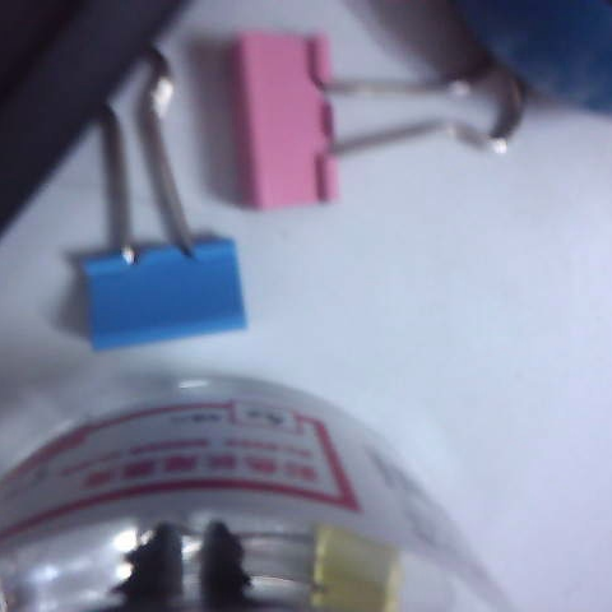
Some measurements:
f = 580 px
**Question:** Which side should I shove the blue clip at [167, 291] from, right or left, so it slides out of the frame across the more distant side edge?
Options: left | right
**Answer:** left

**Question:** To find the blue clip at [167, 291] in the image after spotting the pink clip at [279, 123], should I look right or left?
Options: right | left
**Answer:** left

